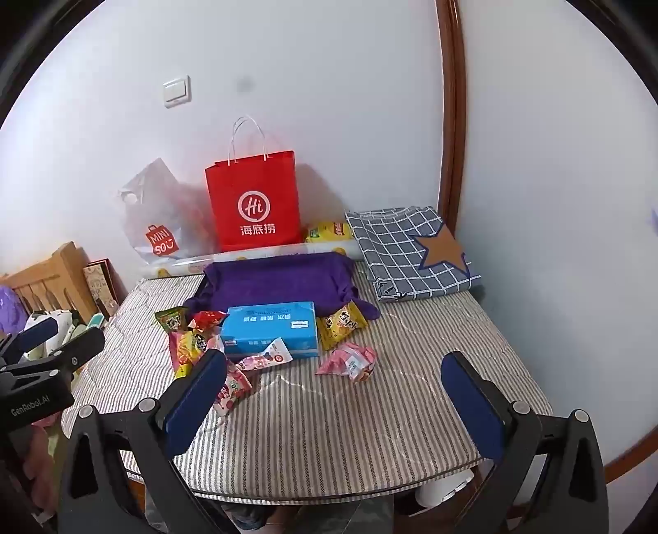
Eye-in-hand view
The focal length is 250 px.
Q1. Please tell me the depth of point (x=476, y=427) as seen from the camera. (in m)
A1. 0.069 m

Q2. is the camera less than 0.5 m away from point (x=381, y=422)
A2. yes

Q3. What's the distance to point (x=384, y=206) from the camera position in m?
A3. 0.761 m

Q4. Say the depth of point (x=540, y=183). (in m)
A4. 0.367 m

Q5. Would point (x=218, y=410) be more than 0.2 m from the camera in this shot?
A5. yes

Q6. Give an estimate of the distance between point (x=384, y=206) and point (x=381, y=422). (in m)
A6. 0.631 m

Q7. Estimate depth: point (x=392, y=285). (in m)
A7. 0.505 m

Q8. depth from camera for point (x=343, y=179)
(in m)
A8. 0.703 m

